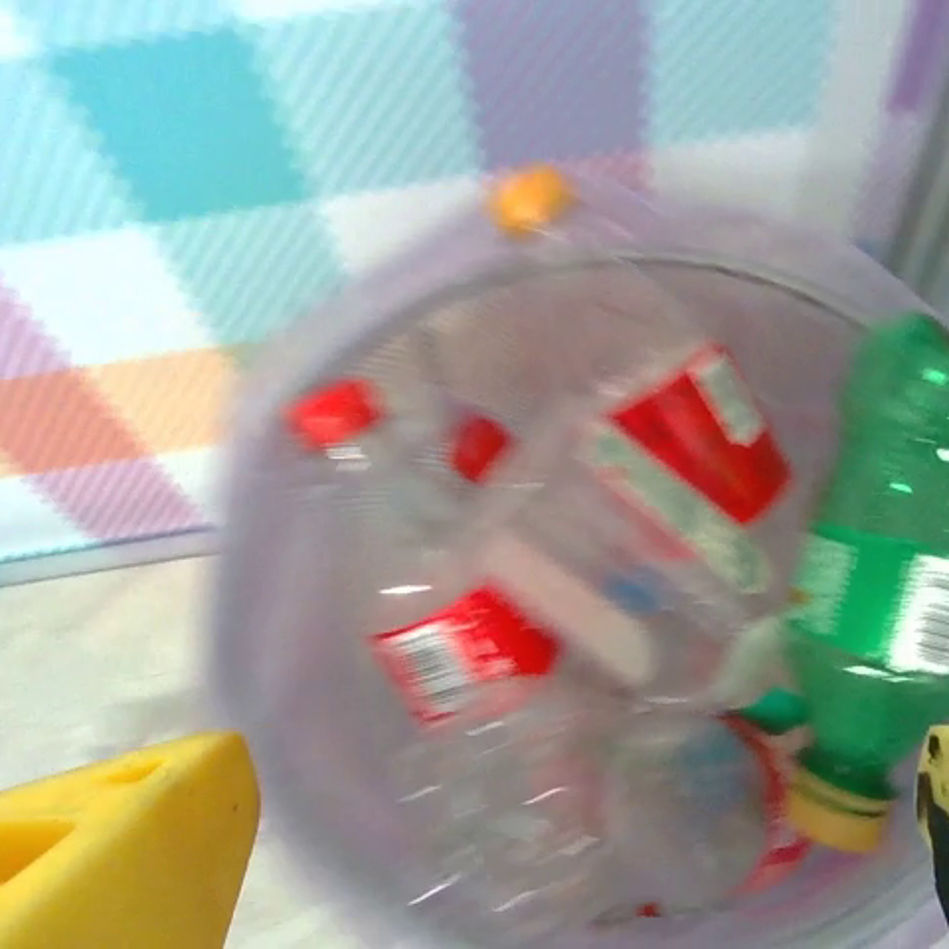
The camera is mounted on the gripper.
The green plastic bottle at (948, 420) lies at roughly 22.2 centimeters from the camera.
The estimated length of the yellow cap at (530, 198) is 3.1 centimeters.
A grasp on the yellow cap at (530, 198) requires a jaw opening of about 2.1 centimeters.
The depth of the yellow cap at (530, 198) is 28.8 centimeters.
